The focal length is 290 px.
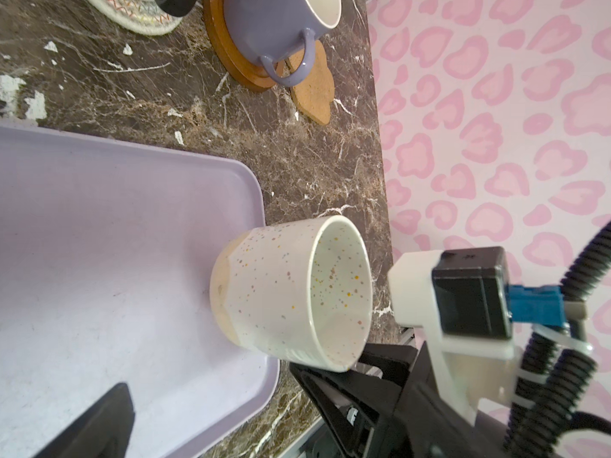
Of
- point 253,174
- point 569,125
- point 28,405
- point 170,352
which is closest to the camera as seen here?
point 28,405

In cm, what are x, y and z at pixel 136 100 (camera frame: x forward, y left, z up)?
(20.9, 13.1, 9.3)

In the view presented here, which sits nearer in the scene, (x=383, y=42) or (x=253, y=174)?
(x=253, y=174)

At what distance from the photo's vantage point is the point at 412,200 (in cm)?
67.8

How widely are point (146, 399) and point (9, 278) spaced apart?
0.114m

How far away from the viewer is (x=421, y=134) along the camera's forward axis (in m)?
0.662

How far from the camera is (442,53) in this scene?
0.636 m

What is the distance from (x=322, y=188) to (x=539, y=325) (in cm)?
30.8

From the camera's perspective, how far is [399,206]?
0.692 meters

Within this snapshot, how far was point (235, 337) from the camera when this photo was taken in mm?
192

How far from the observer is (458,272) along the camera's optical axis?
0.440 feet

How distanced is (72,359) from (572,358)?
24.7cm

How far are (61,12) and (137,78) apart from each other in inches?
2.15

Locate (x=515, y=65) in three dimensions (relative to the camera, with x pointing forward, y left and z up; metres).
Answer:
(0.575, -0.367, 0.270)

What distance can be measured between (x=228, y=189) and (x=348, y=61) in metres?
0.392

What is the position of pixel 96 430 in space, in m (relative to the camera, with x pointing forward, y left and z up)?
(0.068, 0.055, -0.049)

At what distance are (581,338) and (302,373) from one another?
14.8 cm

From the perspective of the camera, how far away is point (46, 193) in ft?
0.504

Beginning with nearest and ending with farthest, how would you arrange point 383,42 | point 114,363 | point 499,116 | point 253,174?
point 114,363
point 253,174
point 499,116
point 383,42

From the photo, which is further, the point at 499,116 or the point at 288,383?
the point at 499,116

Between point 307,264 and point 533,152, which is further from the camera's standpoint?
point 533,152

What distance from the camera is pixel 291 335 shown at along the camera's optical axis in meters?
0.162

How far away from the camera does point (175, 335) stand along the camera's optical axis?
0.693 feet
